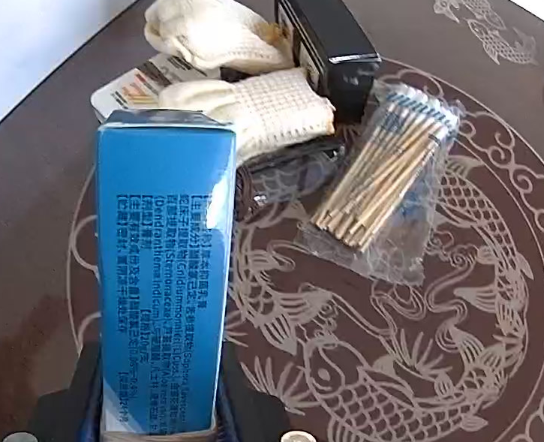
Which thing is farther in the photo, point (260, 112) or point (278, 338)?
point (260, 112)

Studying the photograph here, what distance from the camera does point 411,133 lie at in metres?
0.271

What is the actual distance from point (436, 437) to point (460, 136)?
0.193 meters

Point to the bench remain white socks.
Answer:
[214,31]

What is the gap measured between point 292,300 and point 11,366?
157mm

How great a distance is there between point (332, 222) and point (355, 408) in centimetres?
9.9

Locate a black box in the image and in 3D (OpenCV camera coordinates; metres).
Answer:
(327,38), at (0.037, -0.106, 0.257)

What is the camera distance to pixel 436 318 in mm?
242

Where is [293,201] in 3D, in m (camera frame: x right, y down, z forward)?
(0.012, -0.011, 0.269)

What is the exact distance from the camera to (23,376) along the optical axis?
0.211 metres

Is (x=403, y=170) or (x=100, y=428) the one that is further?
(x=403, y=170)

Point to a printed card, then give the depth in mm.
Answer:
[139,91], 282 mm

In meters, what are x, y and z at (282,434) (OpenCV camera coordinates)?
(0.004, 0.040, 0.082)

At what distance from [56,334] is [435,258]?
218 millimetres

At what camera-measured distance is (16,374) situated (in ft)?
0.693

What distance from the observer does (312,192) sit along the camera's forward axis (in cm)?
27.3

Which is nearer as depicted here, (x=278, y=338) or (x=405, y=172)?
(x=278, y=338)

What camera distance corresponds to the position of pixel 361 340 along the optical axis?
0.234 metres

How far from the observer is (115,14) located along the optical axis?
0.344 metres

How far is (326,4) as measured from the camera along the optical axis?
273 mm

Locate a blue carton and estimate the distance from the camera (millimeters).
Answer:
(166, 248), 81 millimeters
